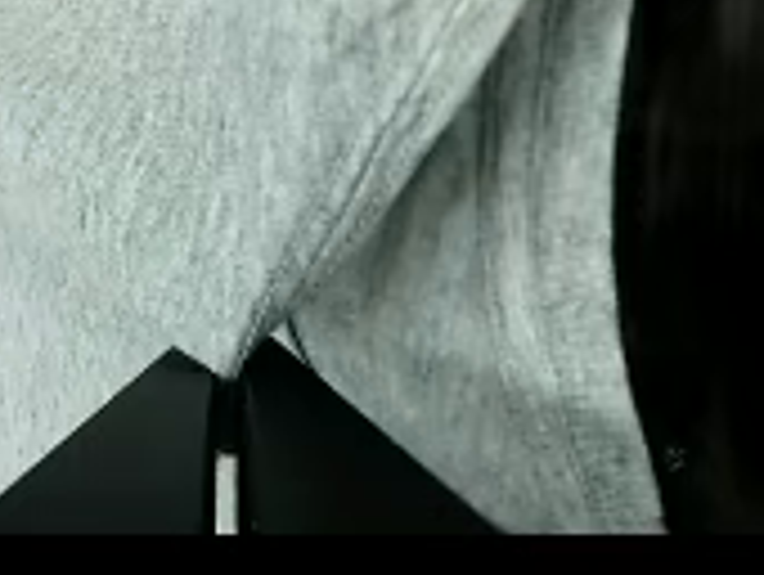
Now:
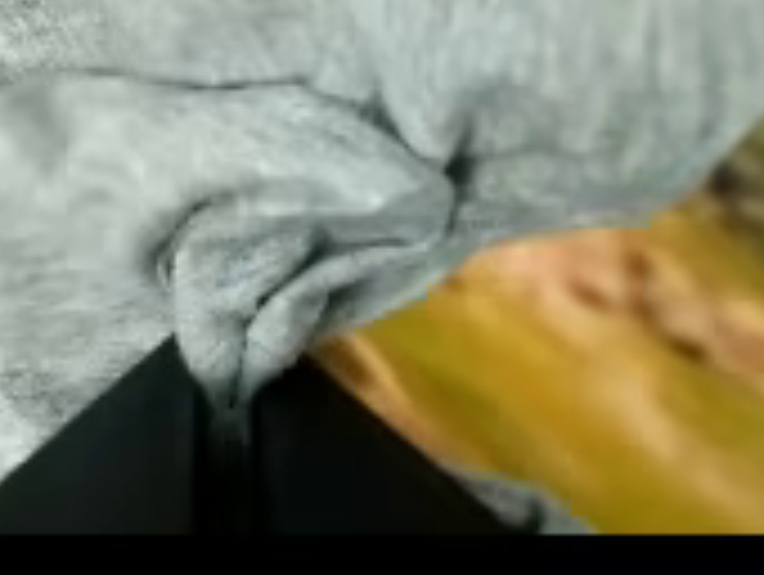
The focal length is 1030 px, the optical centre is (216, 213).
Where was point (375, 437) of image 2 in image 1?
on the gripper
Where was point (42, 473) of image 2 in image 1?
on the gripper
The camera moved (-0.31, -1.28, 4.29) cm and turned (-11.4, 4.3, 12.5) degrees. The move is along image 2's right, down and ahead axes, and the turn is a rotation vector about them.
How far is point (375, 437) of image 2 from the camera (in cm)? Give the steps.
In image 1: it moves with the camera, so can't triangulate
Depth ≈ 13.9 cm
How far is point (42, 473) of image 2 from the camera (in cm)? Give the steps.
In image 1: it moves with the camera, so can't triangulate
Depth ≈ 14.0 cm
